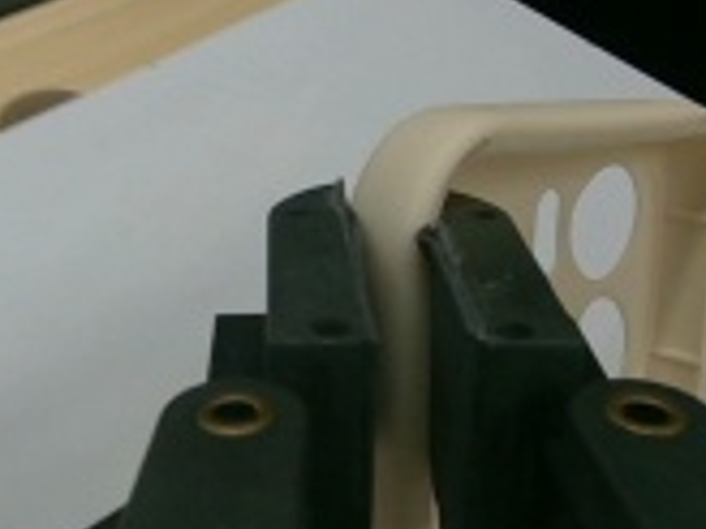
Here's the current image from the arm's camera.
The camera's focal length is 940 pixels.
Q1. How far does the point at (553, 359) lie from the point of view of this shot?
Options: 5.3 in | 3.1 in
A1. 3.1 in

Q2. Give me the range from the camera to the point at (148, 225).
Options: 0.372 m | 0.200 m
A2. 0.372 m

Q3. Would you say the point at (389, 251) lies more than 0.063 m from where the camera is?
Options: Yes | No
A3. Yes

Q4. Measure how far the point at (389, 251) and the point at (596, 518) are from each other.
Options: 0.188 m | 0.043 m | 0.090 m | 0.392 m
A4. 0.043 m

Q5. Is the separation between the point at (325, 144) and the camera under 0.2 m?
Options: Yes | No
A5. No

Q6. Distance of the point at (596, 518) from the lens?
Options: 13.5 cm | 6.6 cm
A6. 6.6 cm

